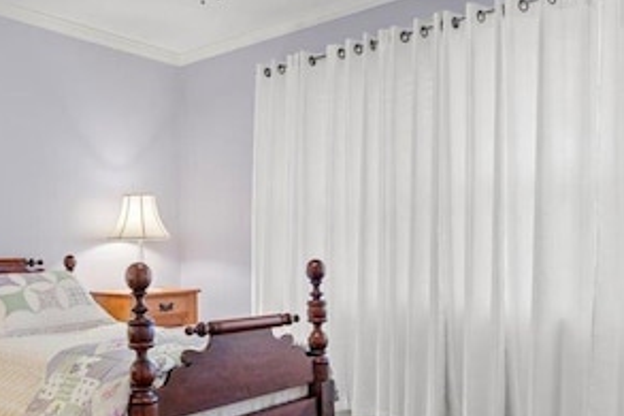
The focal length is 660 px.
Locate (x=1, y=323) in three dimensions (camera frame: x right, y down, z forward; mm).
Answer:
(-1512, 554, 3022)

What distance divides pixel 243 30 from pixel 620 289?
111 inches

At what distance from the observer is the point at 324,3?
414 cm

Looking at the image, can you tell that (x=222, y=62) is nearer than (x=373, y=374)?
No

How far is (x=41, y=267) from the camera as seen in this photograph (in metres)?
3.91

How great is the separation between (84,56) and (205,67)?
921mm

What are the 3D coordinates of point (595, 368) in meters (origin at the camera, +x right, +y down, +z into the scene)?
(1.23, 0.71, 3.02)

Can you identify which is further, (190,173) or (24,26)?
(190,173)

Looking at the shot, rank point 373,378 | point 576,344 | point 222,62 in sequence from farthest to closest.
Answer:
1. point 222,62
2. point 373,378
3. point 576,344

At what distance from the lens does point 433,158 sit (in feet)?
12.0

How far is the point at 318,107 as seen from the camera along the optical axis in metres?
4.13

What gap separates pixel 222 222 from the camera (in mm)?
4697

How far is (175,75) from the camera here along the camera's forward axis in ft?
16.5

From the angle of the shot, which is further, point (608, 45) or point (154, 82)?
point (154, 82)

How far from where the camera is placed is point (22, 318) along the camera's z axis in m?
3.09

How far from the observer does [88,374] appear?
85.8 inches

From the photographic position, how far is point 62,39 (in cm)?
421

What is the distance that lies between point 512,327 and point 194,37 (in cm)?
285

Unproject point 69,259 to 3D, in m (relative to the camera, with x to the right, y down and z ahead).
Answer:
(-1.54, 0.32, 4.03)

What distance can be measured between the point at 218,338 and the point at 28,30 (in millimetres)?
2680

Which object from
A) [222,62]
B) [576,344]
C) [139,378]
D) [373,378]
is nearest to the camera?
[139,378]

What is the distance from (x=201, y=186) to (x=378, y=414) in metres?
2.13

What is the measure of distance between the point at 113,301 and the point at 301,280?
1.19m
